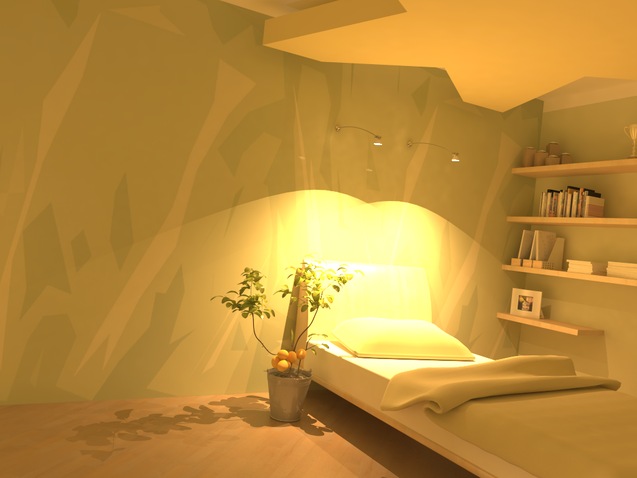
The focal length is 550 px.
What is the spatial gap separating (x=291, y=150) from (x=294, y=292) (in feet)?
3.05

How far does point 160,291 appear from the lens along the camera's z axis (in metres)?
3.24

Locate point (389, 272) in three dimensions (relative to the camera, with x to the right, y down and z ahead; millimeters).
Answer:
(502, 241, 3920)

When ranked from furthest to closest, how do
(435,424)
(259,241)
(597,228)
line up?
(597,228), (259,241), (435,424)

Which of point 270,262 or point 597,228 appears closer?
point 270,262

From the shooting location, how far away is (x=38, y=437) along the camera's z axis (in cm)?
251

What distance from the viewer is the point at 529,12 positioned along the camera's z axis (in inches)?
99.1

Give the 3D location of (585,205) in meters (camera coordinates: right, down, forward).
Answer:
(1.94, -0.24, 4.00)

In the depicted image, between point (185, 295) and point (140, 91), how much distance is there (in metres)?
1.21

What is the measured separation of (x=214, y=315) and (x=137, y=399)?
2.11 feet

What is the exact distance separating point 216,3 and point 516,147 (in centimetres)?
267

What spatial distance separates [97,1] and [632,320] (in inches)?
157

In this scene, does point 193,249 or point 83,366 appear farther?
point 193,249

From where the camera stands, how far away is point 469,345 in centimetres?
444

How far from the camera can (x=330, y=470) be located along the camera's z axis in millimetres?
2482

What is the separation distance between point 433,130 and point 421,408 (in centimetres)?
234

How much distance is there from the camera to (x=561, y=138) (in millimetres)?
4534

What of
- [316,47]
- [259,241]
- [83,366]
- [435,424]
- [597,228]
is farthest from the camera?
[597,228]

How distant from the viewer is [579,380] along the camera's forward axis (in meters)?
2.69

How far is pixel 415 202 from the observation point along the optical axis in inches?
162

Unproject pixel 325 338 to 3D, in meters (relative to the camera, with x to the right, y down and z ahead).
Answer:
(0.05, 0.64, 3.55)

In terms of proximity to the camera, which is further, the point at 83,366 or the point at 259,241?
the point at 259,241

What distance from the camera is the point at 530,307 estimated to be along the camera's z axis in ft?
14.5
